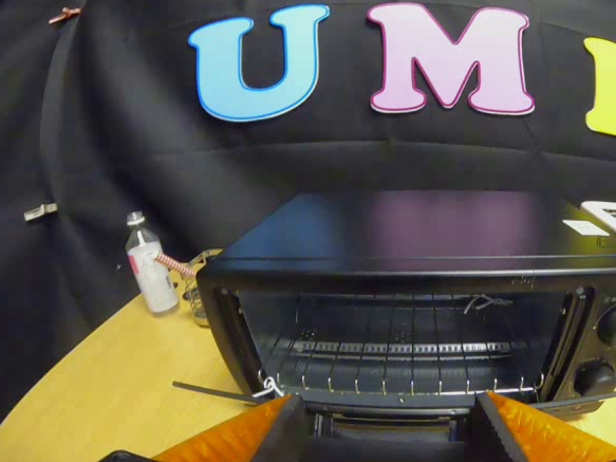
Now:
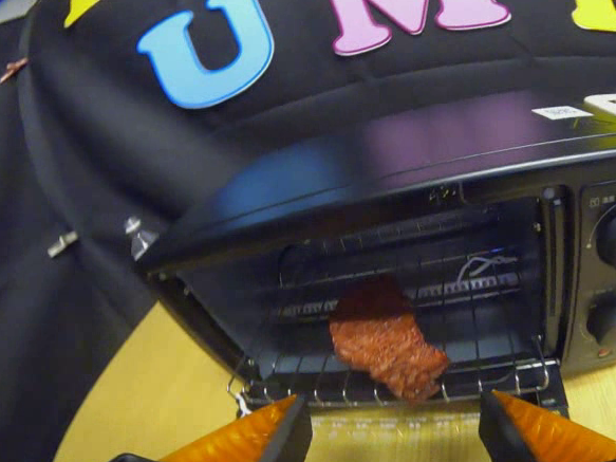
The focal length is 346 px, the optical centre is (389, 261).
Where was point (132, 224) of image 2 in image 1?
[136, 219]
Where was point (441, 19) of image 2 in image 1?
[473, 98]
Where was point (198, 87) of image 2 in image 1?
[231, 99]
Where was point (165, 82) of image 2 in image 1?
[201, 84]
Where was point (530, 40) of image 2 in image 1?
[543, 134]
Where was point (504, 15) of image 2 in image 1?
[528, 106]
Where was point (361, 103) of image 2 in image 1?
[377, 159]
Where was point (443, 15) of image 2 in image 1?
[476, 94]
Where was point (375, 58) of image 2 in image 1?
[404, 121]
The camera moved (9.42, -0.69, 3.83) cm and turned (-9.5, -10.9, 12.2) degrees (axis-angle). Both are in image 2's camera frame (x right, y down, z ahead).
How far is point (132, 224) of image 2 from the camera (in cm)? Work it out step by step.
Same point in image 1: (136, 219)
Lens distortion: too large to triangulate
Depth by eye ≈ 43.5 cm
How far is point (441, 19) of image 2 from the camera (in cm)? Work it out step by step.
Same point in image 1: (473, 98)
Lens distortion: too large to triangulate
Depth by eye ≈ 49.7 cm
